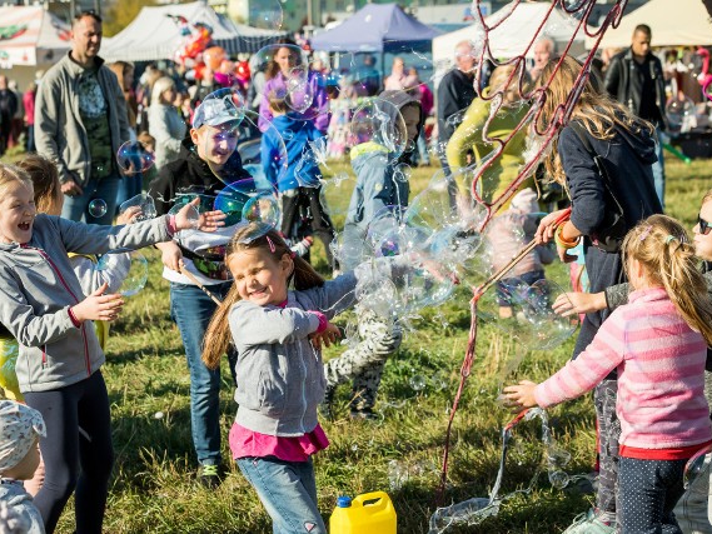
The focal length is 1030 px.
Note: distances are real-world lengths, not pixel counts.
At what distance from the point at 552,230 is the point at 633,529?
48.5 inches

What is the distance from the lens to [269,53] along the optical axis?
22.4 ft

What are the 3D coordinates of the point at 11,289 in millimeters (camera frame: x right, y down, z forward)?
(-1164, 76, 3481)

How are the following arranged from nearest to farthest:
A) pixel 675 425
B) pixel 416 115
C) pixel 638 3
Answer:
1. pixel 675 425
2. pixel 416 115
3. pixel 638 3

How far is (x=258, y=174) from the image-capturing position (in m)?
7.33

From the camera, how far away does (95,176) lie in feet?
23.4

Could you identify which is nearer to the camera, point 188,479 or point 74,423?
point 74,423

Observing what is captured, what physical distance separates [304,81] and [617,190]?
2.28 metres

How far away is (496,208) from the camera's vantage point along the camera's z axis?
3.76 meters

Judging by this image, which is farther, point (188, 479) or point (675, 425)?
point (188, 479)

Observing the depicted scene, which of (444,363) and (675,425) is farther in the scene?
(444,363)

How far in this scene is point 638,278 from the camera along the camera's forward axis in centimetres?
338

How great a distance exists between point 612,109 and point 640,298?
3.04ft

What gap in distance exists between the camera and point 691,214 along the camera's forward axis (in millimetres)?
10982

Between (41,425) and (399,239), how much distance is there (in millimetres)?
1721

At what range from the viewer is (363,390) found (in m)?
5.21

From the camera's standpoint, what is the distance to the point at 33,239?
11.8ft

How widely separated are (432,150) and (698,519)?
2702mm

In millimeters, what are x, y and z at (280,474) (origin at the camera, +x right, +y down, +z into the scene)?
(-244, 675, 3348)

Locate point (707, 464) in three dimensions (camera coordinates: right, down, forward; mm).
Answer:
(1181, 664, 3474)

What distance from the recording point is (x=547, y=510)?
4155 mm

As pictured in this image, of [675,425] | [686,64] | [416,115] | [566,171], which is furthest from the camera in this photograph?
[686,64]

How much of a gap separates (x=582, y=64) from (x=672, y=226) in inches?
35.3
